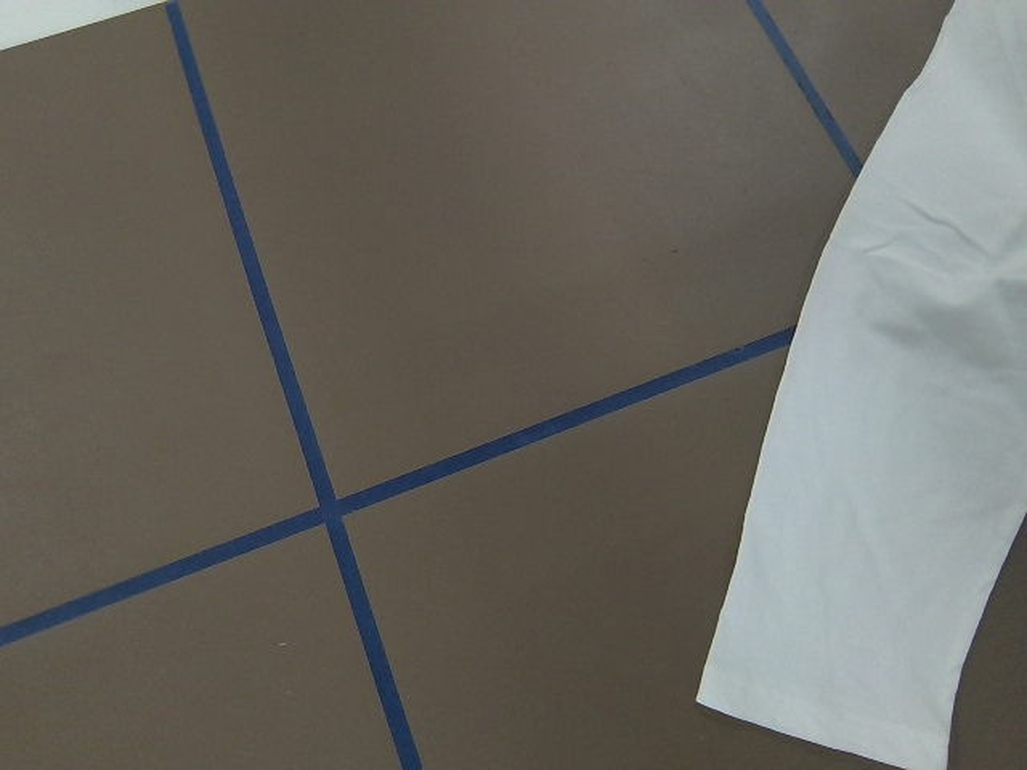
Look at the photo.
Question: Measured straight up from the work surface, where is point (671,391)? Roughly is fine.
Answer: 0 mm

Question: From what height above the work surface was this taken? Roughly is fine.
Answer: 432 mm

